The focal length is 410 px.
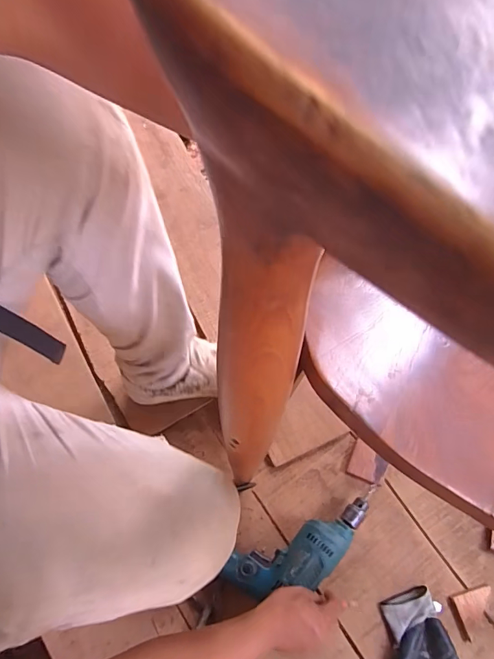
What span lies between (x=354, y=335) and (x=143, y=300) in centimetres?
28.8

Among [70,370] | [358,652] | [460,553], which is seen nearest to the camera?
[358,652]

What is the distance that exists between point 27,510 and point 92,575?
0.221 ft

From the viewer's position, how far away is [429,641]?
531 millimetres

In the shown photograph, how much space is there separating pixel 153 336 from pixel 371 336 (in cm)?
35.6

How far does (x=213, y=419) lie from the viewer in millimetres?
713

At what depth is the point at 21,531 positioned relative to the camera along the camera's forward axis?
0.28 meters

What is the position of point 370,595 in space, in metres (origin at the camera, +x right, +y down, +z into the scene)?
(0.197, 0.422, 0.574)

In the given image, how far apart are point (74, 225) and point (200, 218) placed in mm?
536

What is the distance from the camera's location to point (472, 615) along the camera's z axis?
0.55 meters

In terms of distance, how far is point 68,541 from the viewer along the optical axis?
0.915 feet

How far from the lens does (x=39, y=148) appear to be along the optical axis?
1.050 ft

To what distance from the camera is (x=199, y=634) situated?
1.296 ft

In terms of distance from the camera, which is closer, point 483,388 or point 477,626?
point 483,388

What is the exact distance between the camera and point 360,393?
259mm

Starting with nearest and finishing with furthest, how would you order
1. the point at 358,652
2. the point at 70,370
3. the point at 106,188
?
the point at 106,188, the point at 358,652, the point at 70,370

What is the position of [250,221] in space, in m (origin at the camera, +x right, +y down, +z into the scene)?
(0.001, -0.019, 0.084)

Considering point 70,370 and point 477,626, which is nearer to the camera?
point 477,626

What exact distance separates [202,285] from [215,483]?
0.52 metres

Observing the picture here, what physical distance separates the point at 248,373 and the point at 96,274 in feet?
0.99

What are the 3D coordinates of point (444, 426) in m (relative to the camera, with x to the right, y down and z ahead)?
(0.129, 0.065, 0.258)

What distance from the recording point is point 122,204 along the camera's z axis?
1.287 ft

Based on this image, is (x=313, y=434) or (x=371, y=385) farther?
(x=313, y=434)
